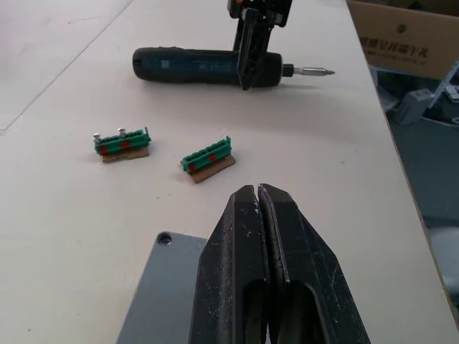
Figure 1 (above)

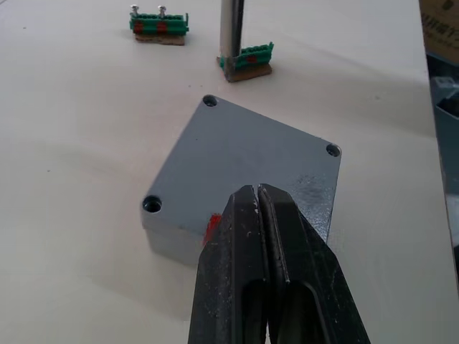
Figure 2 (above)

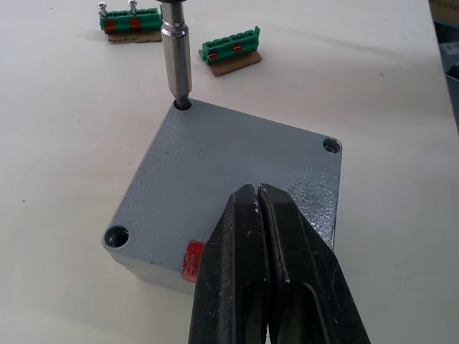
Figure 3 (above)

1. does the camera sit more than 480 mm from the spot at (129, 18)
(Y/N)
N
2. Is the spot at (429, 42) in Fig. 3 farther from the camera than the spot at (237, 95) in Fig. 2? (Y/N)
Y
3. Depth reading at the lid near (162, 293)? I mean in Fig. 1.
133 mm
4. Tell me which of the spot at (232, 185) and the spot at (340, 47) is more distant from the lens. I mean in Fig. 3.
The spot at (340, 47)
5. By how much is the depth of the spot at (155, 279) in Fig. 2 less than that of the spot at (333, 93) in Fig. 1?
195 mm
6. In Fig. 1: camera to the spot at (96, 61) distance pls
372 mm
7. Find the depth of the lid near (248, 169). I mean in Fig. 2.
127 mm
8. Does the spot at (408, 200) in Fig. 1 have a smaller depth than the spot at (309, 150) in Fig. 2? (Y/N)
N
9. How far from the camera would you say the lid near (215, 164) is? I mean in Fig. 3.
111 mm
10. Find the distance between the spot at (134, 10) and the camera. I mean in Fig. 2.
227 mm
